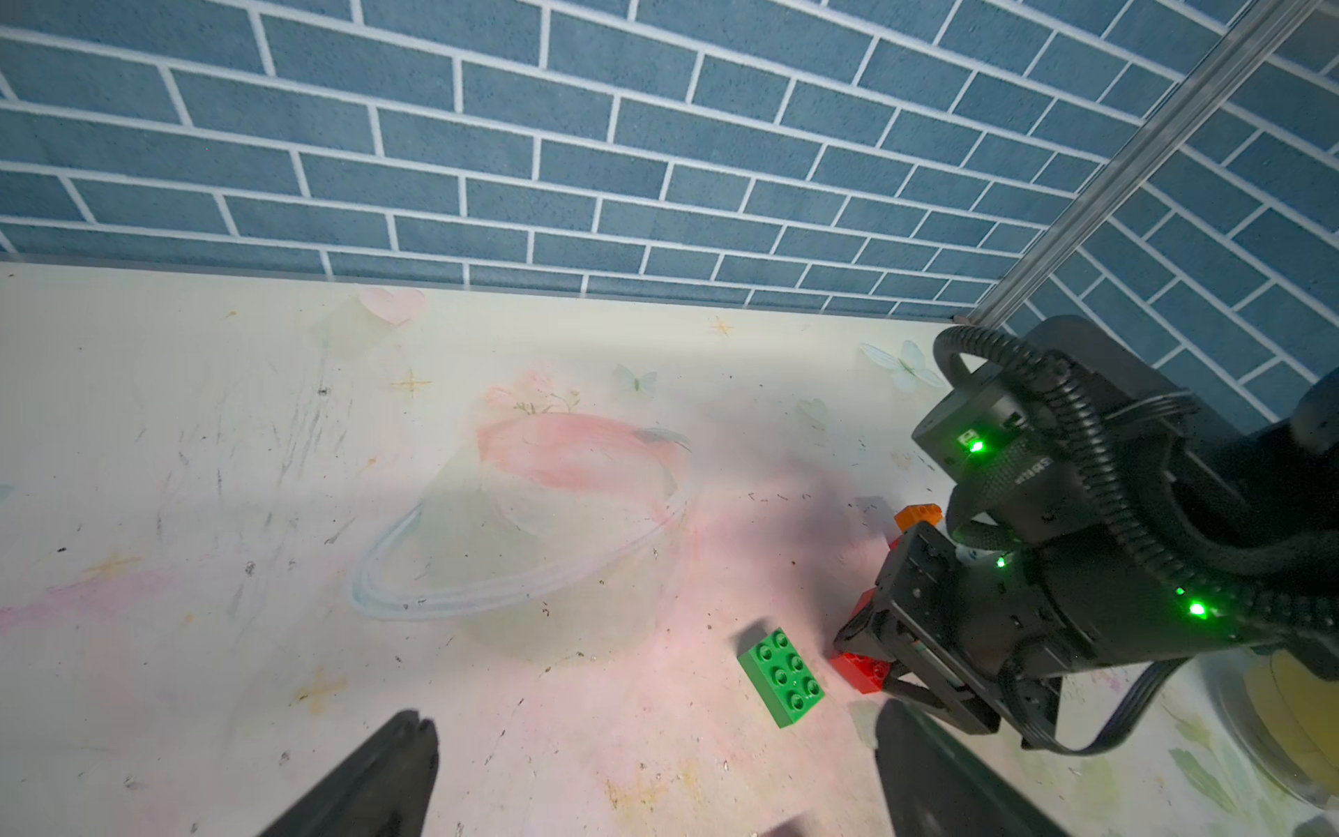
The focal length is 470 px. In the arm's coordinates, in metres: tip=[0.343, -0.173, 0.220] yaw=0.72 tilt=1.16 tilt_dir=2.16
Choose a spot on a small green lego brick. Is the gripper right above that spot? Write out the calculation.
Small green lego brick: pixel (788, 687)
Going straight down, the gripper lands at: (544, 798)
Error right in the picture ≈ 0.143 m
Error up in the picture ≈ 0.055 m
Picture right, in the arm's axes = (cos(yaw), sin(yaw)) = (cos(0.72), sin(0.72)) = (0.752, 0.659)
Picture up, in the arm's axes = (-sin(yaw), cos(yaw)) = (-0.659, 0.752)
Move = error right × picture right + error up × picture up = 0.143 × (0.752, 0.659) + 0.055 × (-0.659, 0.752) = (0.071, 0.136) m
Goal = tip + move = (0.343, -0.173) + (0.071, 0.136) = (0.414, -0.037) m
Distance to move = √(0.071² + 0.136²) = 0.153 m
Lined up (within 0.02 m)? 0.153 ≥ 0.02, so no
